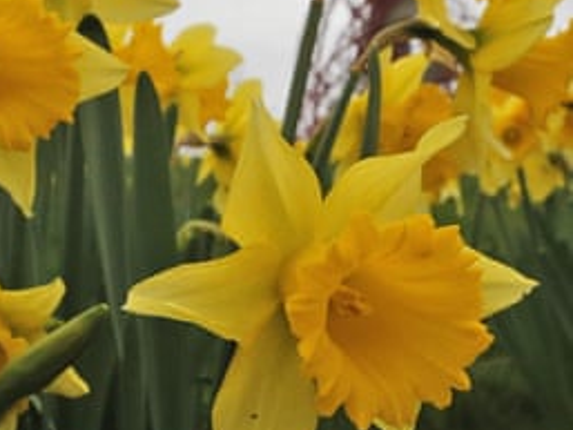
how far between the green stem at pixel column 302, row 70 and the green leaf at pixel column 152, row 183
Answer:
It comes to 2.0 inches.
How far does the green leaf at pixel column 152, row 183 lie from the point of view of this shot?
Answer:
Close to 20.2 inches.
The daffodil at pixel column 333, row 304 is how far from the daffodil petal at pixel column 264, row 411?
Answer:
They're about 1.1 inches apart.
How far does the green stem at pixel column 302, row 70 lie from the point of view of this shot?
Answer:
The depth is 20.3 inches.
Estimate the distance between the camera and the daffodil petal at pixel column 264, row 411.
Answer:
The camera is 17.1 inches from the daffodil petal at pixel column 264, row 411.
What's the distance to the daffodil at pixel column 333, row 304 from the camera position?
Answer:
I'd say 17.1 inches.
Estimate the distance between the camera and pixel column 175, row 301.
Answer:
It's roughly 16.4 inches from the lens.
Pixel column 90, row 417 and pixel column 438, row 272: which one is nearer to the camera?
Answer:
Pixel column 438, row 272 sits closer.
